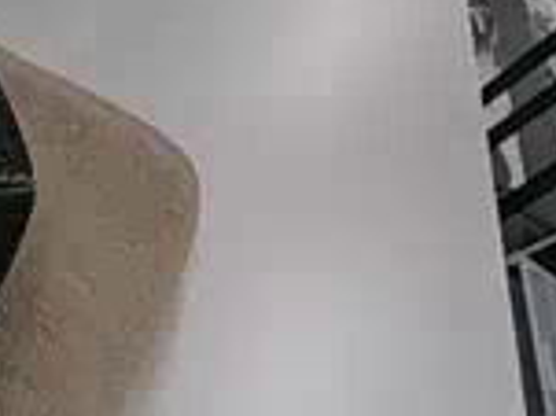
Query: Give me the range from the camera to point (432, 392). Answer in millimeters.
Result: 406
Query: delta depth point (285, 5) vs point (49, 178)? Answer in millimeters.
Result: 228
Query: Depth estimate for point (230, 71), please. Answer in millimeters.
Result: 442
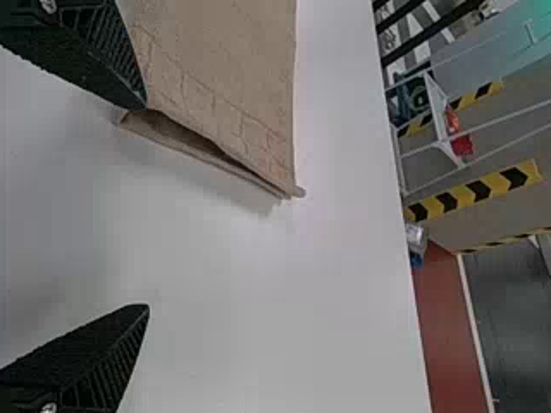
Query: Give me the range from the camera to point (429, 215). Answer in millimeters.
Result: 2272
Query: delta depth point (501, 353) vs point (247, 81)? Answer in millimeters.
Result: 2479
Query: Depth estimate for point (417, 100), please. Answer in millimeters.
Result: 2648
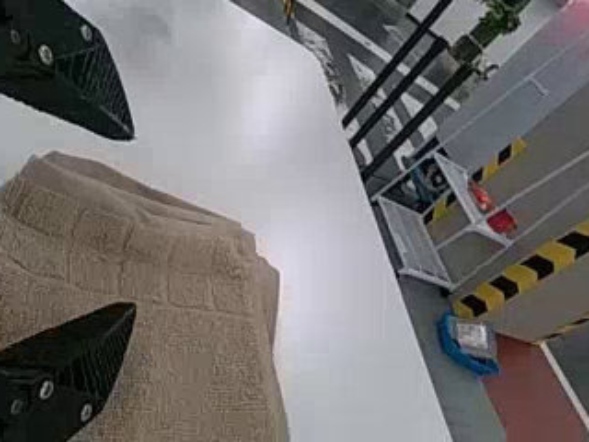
Query: Give me the range from the camera to point (418, 220). Answer in millimeters.
Result: 2499
Query: delta depth point (216, 41) vs point (15, 321)? Answer in millimeters.
Result: 415
Query: Depth estimate for point (571, 290), please. Answer in millimeters.
Result: 2076
